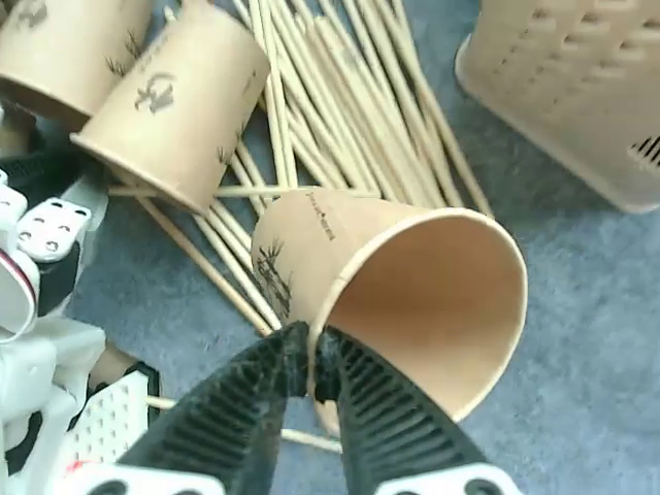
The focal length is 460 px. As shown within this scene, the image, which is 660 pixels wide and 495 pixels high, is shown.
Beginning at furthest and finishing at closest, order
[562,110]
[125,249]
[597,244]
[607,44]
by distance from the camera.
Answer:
[125,249], [597,244], [562,110], [607,44]

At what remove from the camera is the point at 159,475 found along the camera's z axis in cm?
7.3

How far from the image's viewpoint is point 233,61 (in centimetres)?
23.7

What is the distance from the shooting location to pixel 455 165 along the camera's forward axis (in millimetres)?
275

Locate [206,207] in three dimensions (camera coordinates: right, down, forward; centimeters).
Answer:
(-7.2, -2.2, 24.7)

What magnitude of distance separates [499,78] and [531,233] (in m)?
0.091

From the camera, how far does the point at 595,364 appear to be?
270mm

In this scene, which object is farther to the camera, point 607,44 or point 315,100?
point 315,100

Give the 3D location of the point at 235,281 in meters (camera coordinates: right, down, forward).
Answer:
(-0.067, 0.020, 0.292)

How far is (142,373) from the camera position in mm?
295

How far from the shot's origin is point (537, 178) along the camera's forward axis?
0.274 meters

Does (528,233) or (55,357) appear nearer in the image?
(55,357)

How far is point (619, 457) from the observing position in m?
0.268

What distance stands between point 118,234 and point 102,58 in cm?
10.7

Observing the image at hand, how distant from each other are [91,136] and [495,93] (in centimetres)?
20.8

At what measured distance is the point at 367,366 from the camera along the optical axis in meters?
0.107

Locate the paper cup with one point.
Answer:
(413,268)

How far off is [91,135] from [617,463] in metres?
0.333
